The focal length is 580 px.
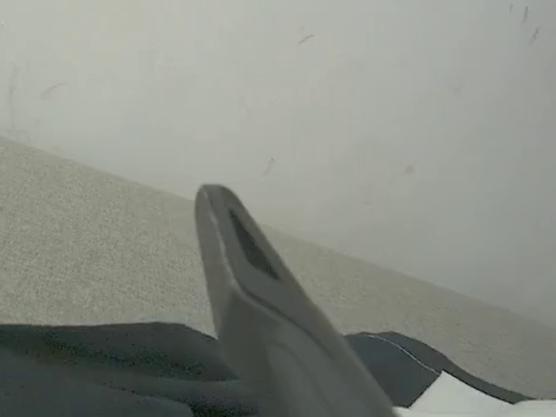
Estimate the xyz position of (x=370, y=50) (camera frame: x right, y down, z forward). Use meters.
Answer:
(0.079, -0.139, 0.543)

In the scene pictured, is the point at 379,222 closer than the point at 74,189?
No

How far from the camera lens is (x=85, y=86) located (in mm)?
514

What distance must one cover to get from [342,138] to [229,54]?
139 mm

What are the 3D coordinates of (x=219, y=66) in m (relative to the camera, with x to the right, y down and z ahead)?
(-0.050, -0.126, 0.526)

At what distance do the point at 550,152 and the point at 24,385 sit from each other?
559mm

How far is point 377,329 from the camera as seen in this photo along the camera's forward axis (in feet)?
1.297

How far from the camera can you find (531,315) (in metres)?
0.759

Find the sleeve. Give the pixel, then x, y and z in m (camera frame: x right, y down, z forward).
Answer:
(84,405), at (-0.068, 0.071, 0.209)

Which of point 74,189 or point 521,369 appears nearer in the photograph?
point 74,189

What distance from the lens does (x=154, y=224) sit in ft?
1.244

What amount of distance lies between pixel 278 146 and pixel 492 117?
19.4cm

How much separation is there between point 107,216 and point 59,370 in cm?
15.2

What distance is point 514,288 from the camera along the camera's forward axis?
2.406 feet

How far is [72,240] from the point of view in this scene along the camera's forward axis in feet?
1.047

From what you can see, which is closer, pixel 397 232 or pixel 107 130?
pixel 107 130

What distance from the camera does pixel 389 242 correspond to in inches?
26.46

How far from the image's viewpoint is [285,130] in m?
0.576
